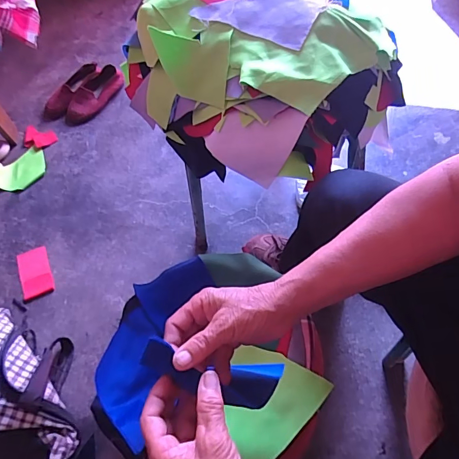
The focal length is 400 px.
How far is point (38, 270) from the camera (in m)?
0.880
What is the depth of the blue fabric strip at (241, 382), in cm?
37.7
